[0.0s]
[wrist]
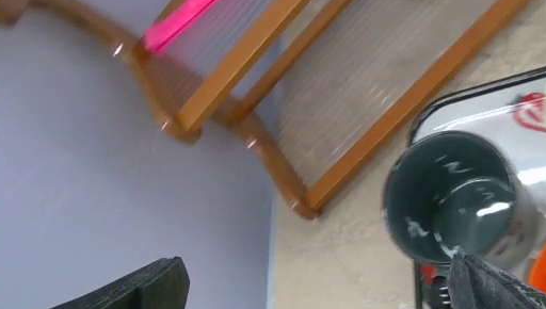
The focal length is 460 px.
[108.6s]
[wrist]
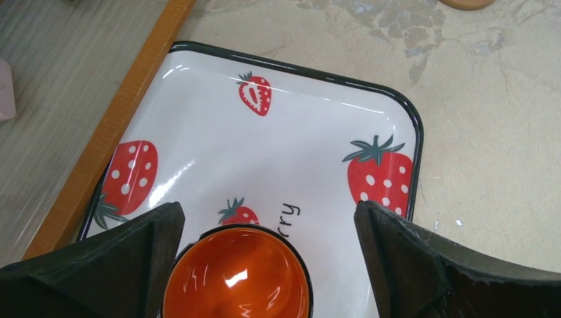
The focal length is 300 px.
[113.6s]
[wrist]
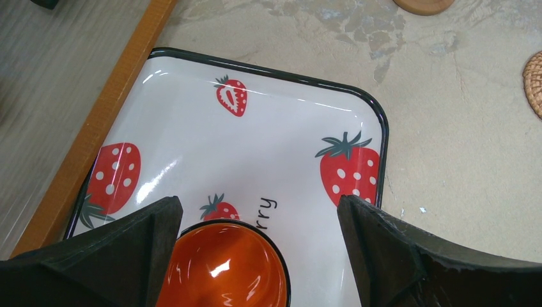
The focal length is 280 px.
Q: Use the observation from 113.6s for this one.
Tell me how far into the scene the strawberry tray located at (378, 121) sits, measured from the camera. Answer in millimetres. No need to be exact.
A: 271 mm
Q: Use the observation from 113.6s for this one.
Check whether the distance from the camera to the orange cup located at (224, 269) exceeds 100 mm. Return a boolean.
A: true
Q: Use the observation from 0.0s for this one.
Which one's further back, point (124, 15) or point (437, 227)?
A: point (124, 15)
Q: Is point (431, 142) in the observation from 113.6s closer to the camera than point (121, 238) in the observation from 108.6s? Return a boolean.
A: false
